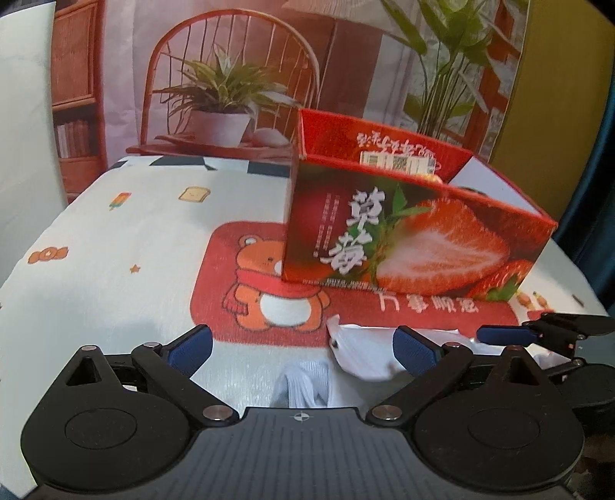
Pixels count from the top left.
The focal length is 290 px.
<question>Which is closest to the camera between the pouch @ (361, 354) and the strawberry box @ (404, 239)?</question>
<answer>the pouch</answer>
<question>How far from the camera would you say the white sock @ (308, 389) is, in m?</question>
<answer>0.181 m</answer>
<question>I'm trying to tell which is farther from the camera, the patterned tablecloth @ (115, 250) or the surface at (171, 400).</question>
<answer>the patterned tablecloth @ (115, 250)</answer>
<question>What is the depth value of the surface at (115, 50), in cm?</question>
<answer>42.5 cm</answer>
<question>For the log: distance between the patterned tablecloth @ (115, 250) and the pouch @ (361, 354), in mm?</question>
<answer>272 mm</answer>
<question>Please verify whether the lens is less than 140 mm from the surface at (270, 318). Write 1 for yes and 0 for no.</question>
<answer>0</answer>
